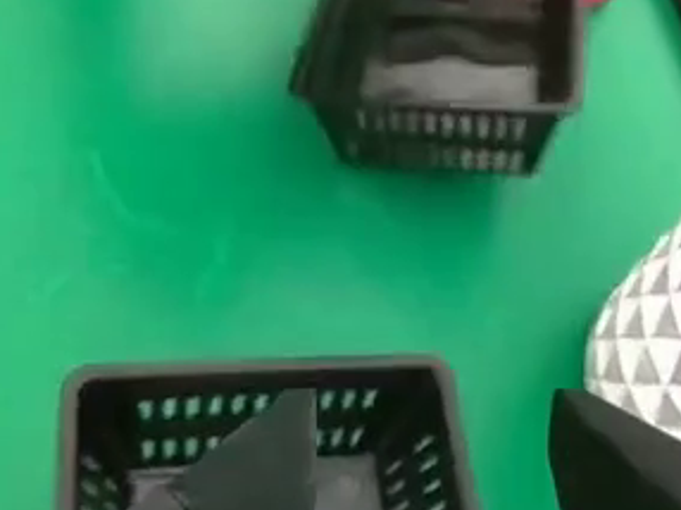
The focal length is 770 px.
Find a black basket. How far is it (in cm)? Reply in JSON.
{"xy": [436, 77], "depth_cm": 34.7}
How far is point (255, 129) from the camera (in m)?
0.35
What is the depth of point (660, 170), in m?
0.39
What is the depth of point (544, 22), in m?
0.35
